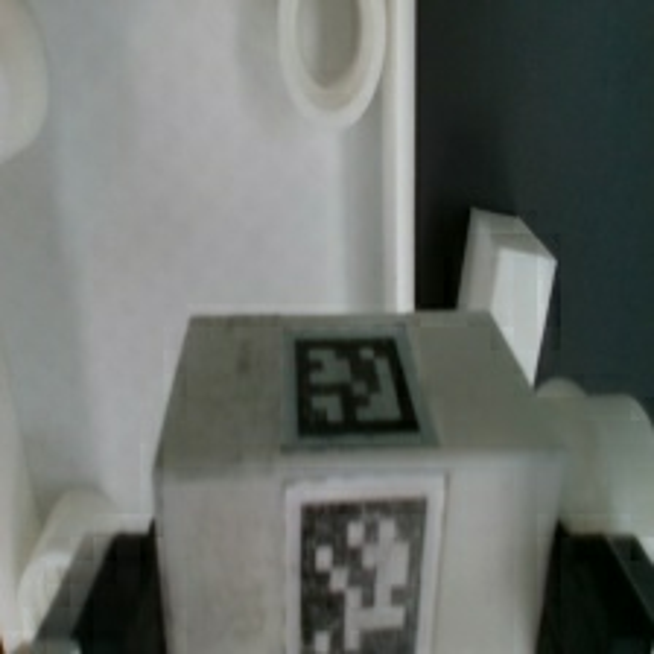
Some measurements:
spatial distance the spot at column 281, row 281 to the spot at column 550, row 588 (mm):
125
the spot at column 220, row 348 z-depth (mm):
83
the spot at column 433, row 354 depth (from camera) (mm):
85
the spot at column 334, row 439–the spot at column 433, row 354 distance (mm):
24
nearest to cam (the spot at column 255, row 617|the spot at column 281, row 281):
spot at column 255, row 617
camera depth of the spot at column 465, row 404 (mm):
76
the spot at column 550, row 588 distance from viewpoint (mm):
77
